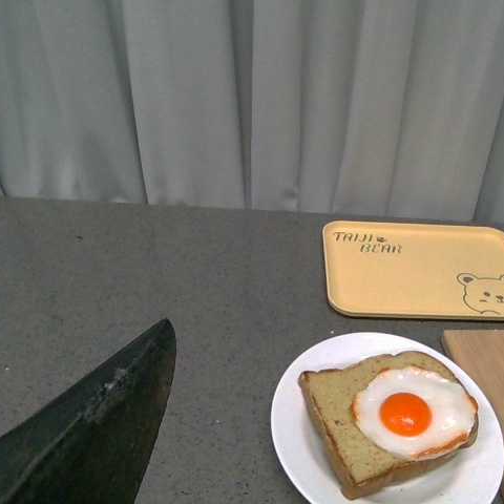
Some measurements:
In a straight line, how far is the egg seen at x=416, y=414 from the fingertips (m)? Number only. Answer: 0.259
